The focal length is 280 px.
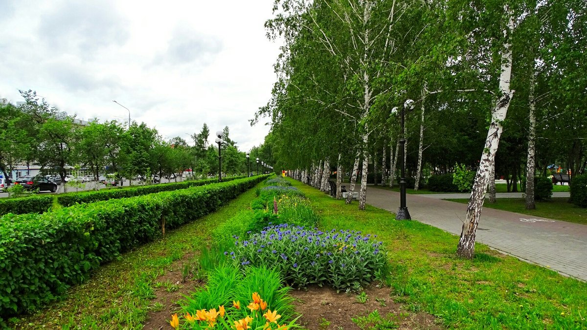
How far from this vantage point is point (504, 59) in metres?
5.19

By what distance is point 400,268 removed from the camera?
14.9 ft

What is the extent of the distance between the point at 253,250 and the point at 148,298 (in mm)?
1449

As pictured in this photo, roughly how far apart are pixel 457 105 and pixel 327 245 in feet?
48.8

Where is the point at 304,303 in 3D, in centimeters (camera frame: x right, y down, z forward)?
(13, 166, 335)

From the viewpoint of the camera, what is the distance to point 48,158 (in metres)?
23.3

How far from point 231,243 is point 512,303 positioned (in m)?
3.97

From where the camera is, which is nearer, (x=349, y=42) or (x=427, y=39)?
(x=427, y=39)

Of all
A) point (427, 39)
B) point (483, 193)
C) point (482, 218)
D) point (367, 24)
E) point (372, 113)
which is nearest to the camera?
point (483, 193)

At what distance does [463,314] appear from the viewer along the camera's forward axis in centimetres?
305

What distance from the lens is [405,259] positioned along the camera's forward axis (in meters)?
5.13

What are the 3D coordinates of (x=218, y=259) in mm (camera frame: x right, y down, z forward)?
(-1096, 1398, 4133)

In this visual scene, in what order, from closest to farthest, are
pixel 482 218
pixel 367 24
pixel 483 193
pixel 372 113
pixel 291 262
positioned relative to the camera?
pixel 291 262 → pixel 483 193 → pixel 372 113 → pixel 482 218 → pixel 367 24

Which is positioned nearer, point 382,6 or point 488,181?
point 488,181

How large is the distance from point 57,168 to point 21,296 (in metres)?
26.9

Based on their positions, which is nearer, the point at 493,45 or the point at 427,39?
the point at 493,45

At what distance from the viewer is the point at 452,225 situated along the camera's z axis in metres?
8.82

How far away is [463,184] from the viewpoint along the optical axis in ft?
20.6

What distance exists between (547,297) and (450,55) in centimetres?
457

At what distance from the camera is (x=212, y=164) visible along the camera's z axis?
48.0m

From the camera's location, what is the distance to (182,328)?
2473 millimetres

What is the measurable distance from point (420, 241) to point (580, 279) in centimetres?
272

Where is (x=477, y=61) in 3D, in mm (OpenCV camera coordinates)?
(5198, -2942, 7957)
